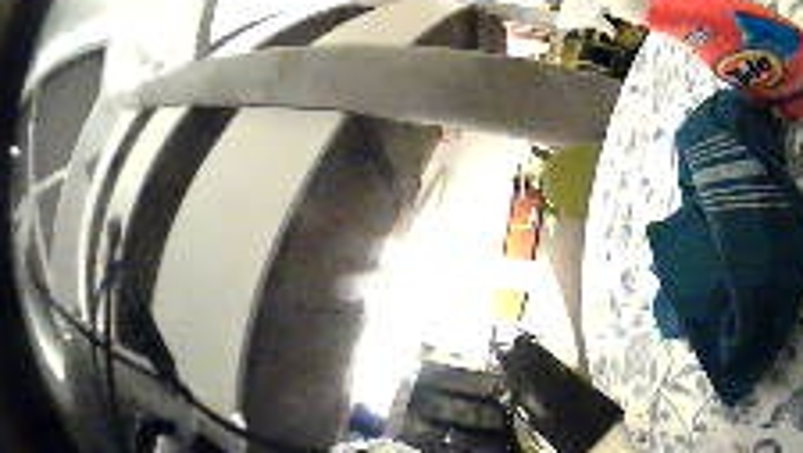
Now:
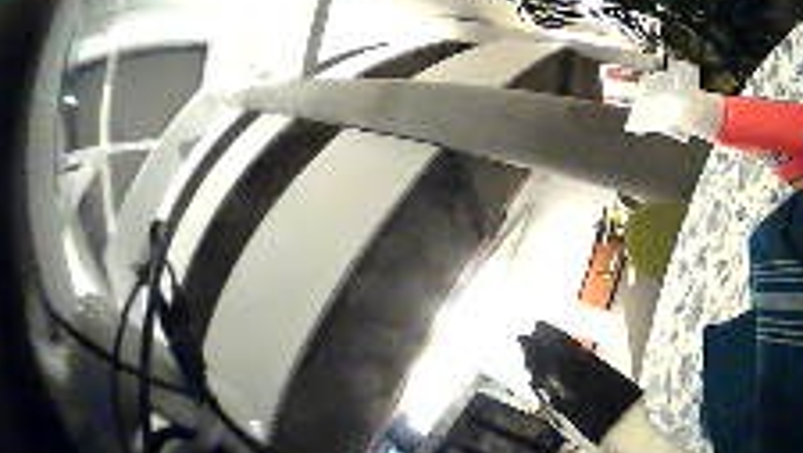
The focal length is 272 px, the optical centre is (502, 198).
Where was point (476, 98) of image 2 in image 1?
[382, 56]
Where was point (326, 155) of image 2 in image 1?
[226, 140]
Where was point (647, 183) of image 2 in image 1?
[561, 128]
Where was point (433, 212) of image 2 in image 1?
[348, 184]
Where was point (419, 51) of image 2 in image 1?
[316, 18]
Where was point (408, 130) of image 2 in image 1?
[313, 99]
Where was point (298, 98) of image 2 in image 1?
[193, 83]
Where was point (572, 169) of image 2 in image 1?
[486, 120]
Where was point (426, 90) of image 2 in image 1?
[329, 54]
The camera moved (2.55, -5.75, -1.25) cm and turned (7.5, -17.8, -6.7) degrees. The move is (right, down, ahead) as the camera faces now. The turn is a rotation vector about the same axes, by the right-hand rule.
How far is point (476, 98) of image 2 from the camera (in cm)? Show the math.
Match in image 1: (382, 56)
Lens distortion: too large to triangulate
Depth by eye: about 200.3 cm
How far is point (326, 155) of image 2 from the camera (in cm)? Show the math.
Match in image 1: (226, 140)
Lens distortion: too large to triangulate
Depth by eye: about 244.5 cm
